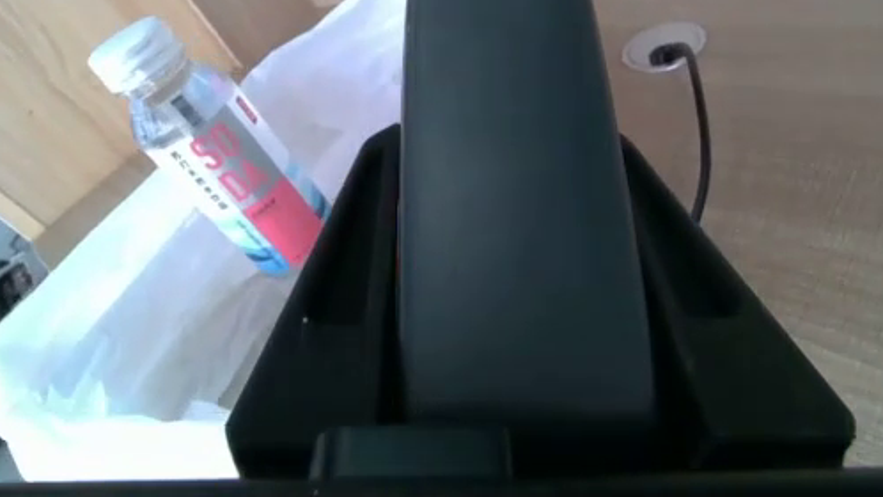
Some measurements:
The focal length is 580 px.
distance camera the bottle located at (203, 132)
approximately 28.4 centimeters

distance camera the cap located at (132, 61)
approximately 26.8 centimeters

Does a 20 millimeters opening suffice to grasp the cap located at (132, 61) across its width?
no

